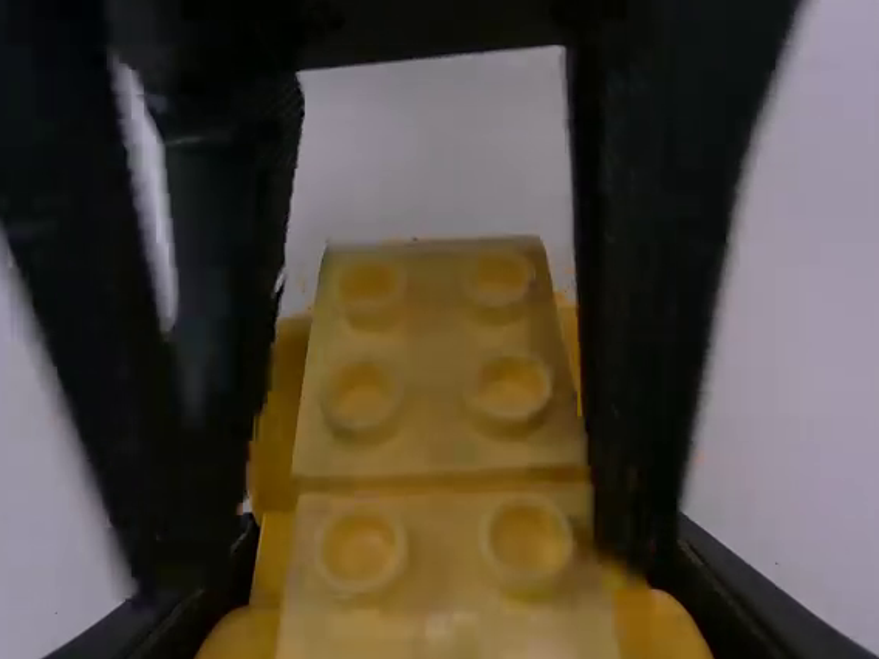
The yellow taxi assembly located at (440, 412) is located 3.7 cm from the end effector's fingertips.
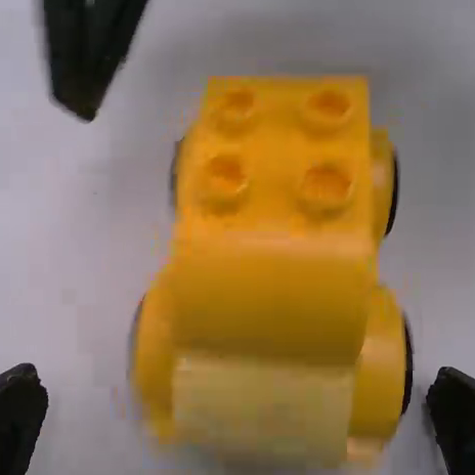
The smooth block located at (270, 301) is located 3.8 cm from the end effector's fingertips.
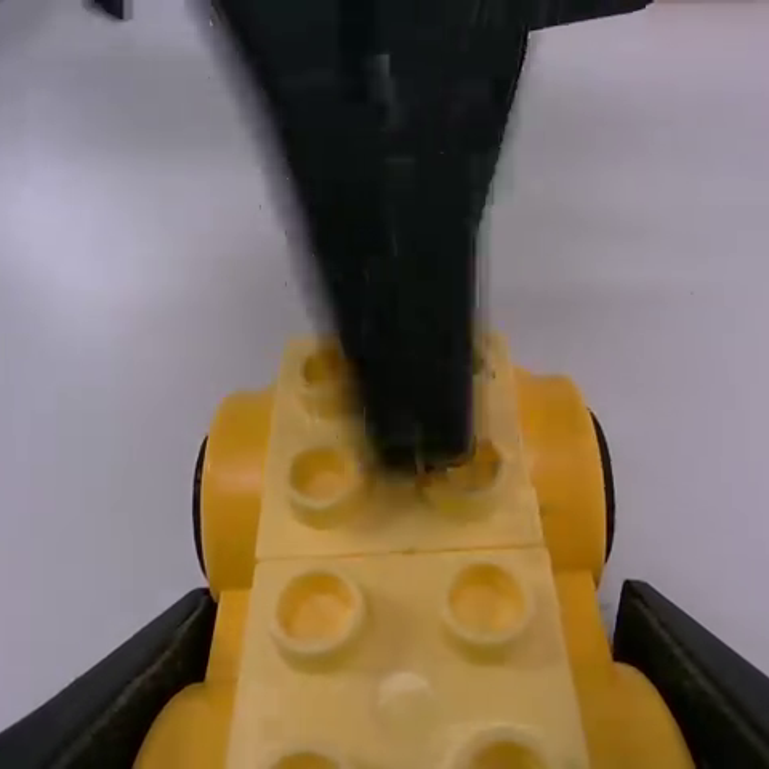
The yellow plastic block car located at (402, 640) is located 3.4 cm from the end effector's fingertips.
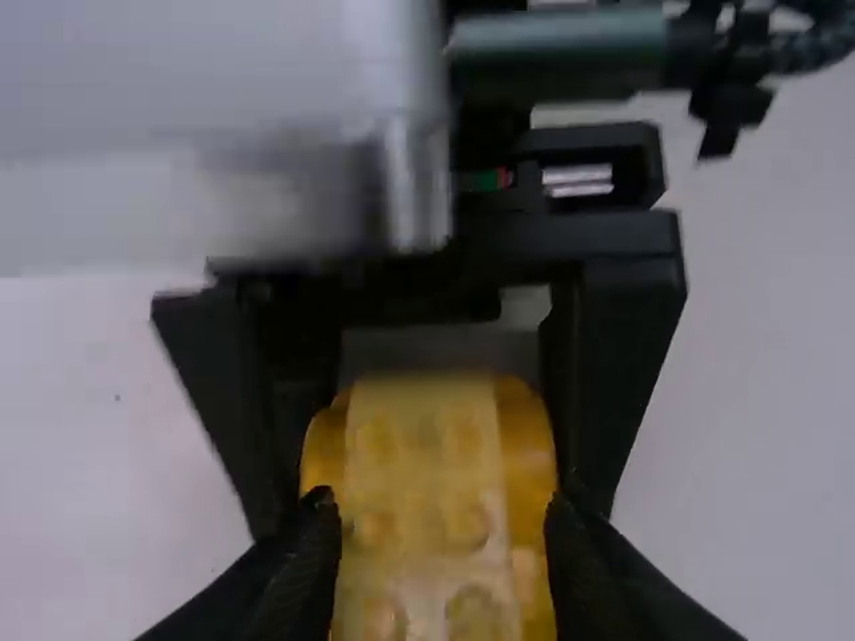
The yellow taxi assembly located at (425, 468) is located 1.1 cm from the end effector's fingertips.
